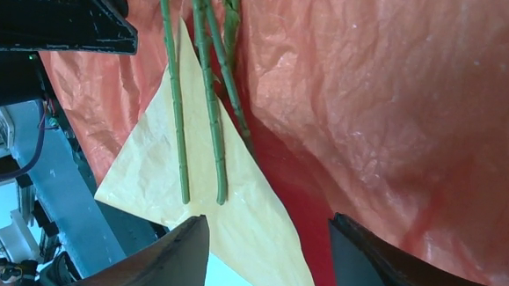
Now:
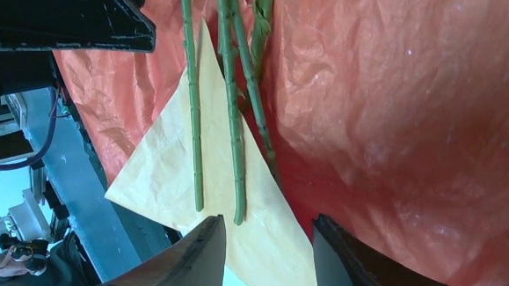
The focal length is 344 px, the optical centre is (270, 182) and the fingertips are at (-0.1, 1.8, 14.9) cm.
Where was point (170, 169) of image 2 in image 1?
[157, 164]
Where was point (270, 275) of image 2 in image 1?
[253, 253]
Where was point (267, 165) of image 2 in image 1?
[244, 143]
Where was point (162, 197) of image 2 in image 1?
[150, 193]
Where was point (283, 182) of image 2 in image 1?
[259, 159]
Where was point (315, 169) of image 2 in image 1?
[287, 145]
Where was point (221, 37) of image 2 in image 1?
[196, 29]
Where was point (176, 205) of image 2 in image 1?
[163, 200]
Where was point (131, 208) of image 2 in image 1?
[120, 207]
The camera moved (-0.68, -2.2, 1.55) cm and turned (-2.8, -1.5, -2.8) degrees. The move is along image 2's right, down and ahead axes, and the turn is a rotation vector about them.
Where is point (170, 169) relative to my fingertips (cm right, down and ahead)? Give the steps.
Match in image 1: (157, 164)
Lens distortion: small
Corrected for the turn = (157, 164) rotated by (2.8, 1.5, 2.8) degrees = (168, 142)
Parallax in y = 142 - 169 = -27 px
Pixels from centre = 142 - 182 = -40 px
Depth = (focal length * move down - pixels from centre * move ahead) / parallax = (344 * (-2.2) - (-40) * 1.55) / (-27) = (-756.8 - (-62)) / (-27) = -694.8 / (-27) = 25.7 cm
Right of the camera = (x - centre x) * depth / focal length = (170 - 270) * 25.7 / 344 = -7.5 cm
Down from the camera = (y - centre y) * depth / focal length = (169 - 182) * 25.7 / 344 = -1.0 cm
Offset = (right, down, depth) - fingertips = (-7.5, -1.0, 25.7) - (-0.1, 1.8, 14.9) = (-7.4, -2.8, 10.8) cm
Would the fingertips close on that exact spot? no
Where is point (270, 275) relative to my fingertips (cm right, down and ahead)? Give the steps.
Match in image 1: (253, 253)
Lens distortion: small
Corrected for the turn = (253, 253) rotated by (2.8, 1.5, 2.8) degrees = (259, 235)
Parallax in y = 235 - 275 = -40 px
Pixels from centre = 235 - 182 = 53 px
Depth = (focal length * move down - pixels from centre * move ahead) / parallax = (344 * (-2.2) - 53 * 1.55) / (-40) = (-756.8 - 82.15) / (-40) = -838.95 / (-40) = 21.0 cm
Right of the camera = (x - centre x) * depth / focal length = (270 - 270) * 21.0 / 344 = 0.0 cm
Down from the camera = (y - centre y) * depth / focal length = (275 - 182) * 21.0 / 344 = 5.7 cm
Offset = (right, down, depth) - fingertips = (0.0, 5.7, 21.0) - (-0.1, 1.8, 14.9) = (0.1, 3.9, 6.1) cm
Would the fingertips close on that exact spot? no
